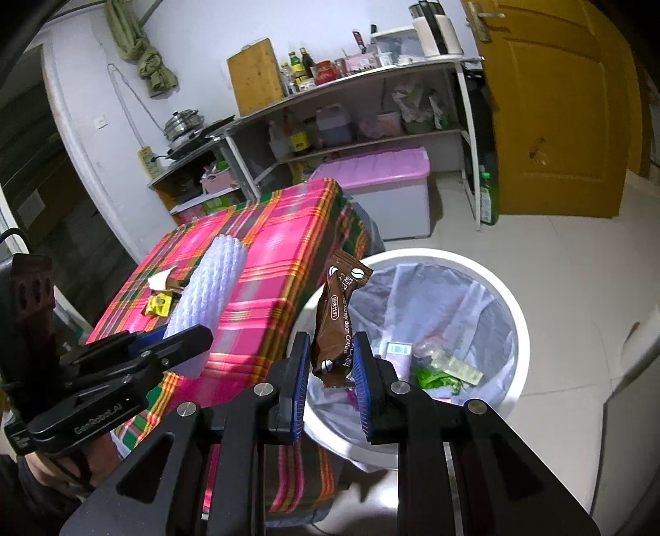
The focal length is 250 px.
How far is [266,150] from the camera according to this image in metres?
1.239

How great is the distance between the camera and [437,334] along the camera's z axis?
1.059 feet

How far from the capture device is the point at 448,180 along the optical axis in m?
1.271

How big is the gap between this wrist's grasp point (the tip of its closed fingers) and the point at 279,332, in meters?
0.139

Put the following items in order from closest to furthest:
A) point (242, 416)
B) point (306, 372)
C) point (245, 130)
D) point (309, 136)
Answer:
point (242, 416), point (306, 372), point (245, 130), point (309, 136)

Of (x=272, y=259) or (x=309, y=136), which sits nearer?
(x=272, y=259)

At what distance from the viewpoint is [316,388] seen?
240mm

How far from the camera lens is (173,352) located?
12.5 centimetres

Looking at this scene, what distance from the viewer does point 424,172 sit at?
2.653 ft

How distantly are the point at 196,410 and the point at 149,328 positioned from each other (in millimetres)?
376

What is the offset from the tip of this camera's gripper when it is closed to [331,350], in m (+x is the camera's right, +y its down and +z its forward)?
(0.000, -0.004, -0.019)

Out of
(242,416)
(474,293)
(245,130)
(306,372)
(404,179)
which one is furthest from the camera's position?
(245,130)

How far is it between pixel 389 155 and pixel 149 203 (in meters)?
1.433

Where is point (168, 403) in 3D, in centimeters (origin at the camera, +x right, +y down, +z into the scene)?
(-17.6, 13.9, 21.4)

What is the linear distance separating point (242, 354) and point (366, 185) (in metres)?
0.824

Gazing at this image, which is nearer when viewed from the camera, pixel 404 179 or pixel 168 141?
pixel 404 179

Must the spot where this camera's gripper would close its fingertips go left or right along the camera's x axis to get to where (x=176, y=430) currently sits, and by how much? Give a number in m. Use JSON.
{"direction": "left", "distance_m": 0.045}

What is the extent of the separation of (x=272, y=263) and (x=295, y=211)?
0.139 meters

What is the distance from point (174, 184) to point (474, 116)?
1.726 meters

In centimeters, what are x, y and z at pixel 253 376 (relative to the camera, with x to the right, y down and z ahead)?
(-6.9, 9.1, 21.5)

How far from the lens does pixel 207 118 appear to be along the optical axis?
4.364ft

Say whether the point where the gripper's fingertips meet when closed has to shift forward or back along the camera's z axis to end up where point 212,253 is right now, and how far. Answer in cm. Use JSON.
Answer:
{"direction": "forward", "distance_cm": 4.8}

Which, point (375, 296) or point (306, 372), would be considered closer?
point (306, 372)

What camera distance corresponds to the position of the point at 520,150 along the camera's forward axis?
72.4cm

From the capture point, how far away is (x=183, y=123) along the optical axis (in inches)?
48.15

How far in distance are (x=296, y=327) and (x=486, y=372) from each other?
24.3 cm

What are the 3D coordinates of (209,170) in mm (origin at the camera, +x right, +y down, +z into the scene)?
(-628, -560, 1150)
